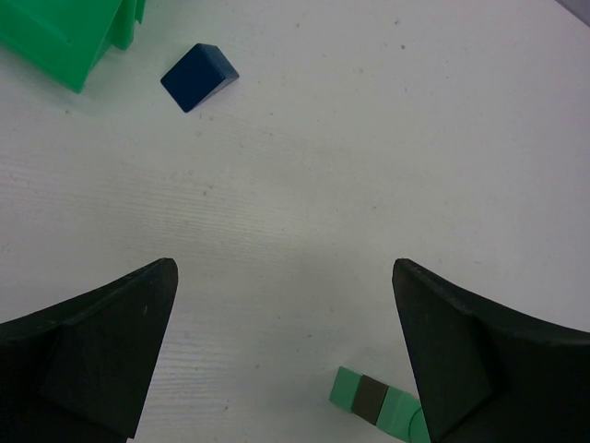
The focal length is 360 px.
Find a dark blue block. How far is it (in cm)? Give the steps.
Position in the image: (204, 71)
Edge pixels: (172, 95), (223, 56)
Span in the image = √((223 − 172)² + (95 − 56)²) = 64 px
True span ≈ 4.8 cm
Depth = focal length × true span ÷ span in the image = 360 × 4.8 ÷ 64 = 27.0 cm
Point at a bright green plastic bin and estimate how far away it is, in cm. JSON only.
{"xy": [64, 36], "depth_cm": 19.2}
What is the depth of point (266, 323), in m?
0.280
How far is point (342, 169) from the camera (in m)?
0.329
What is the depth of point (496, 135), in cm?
44.8
